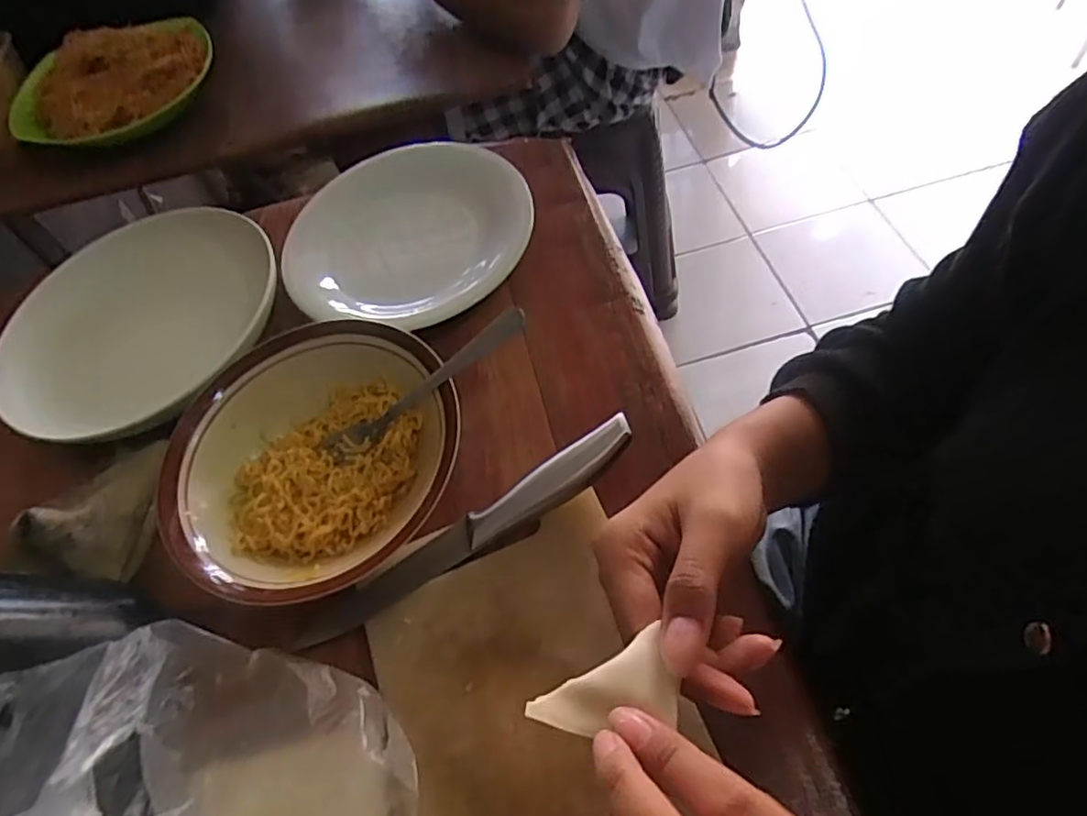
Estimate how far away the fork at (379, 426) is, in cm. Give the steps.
Opposite edges: (330, 454), (525, 315)
Actual size parallel to the image plane: about 14.4 cm
Apparent size = sqrt((525 - 330)^2 + (454 - 315)^2) = 239 px
Focal length: about 630 px
Distance = focal length * actual size / apparent size = 630 * 14.4 / 239 = 38.0 cm
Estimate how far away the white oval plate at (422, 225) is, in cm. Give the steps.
Opposite edges: (284, 241), (530, 239)
Actual size parallel to the image plane: about 19.1 cm
Apparent size = sqrt((530 - 284)^2 + (241 - 239)^2) = 246 px
Distance = focal length * actual size / apparent size = 630 * 19.1 / 246 = 48.9 cm
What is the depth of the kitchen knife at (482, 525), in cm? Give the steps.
Opposite edges: (297, 649), (630, 429)
Actual size parallel to the image plane: about 22.9 cm
Apparent size = sqrt((630 - 297)^2 + (649 - 429)^2) = 399 px
Distance = focal length * actual size / apparent size = 630 * 22.9 / 399 = 36.2 cm
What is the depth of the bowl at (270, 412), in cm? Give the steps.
Opposite edges: (164, 462), (455, 462)
Actual size parallel to the image plane: about 17.4 cm
Apparent size = 455 - 164 = 291 px
Distance = focal length * actual size / apparent size = 630 * 17.4 / 291 = 37.7 cm
